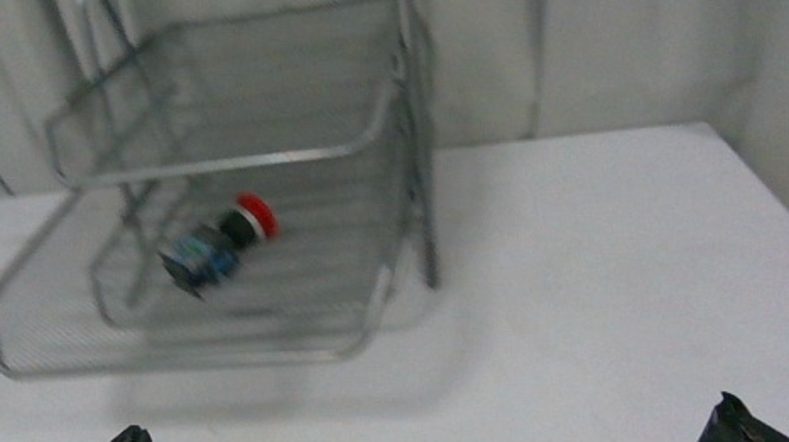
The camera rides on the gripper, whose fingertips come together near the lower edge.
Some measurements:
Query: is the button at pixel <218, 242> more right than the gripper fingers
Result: no
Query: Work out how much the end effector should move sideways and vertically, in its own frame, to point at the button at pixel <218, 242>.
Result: left 9.4 cm; down 13.8 cm
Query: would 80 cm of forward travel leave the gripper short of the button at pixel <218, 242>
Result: no
